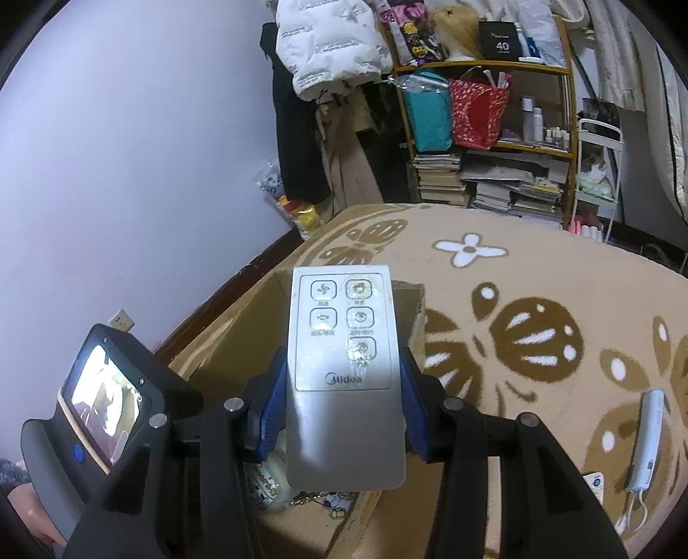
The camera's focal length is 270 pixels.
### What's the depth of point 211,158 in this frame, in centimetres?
around 93.0 cm

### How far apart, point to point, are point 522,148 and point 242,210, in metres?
around 1.210 m

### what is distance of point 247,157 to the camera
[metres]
around 1.047 m

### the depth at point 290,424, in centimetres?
around 9.7 cm

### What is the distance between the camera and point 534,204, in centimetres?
around 85.0 cm

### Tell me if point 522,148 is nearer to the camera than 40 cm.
no

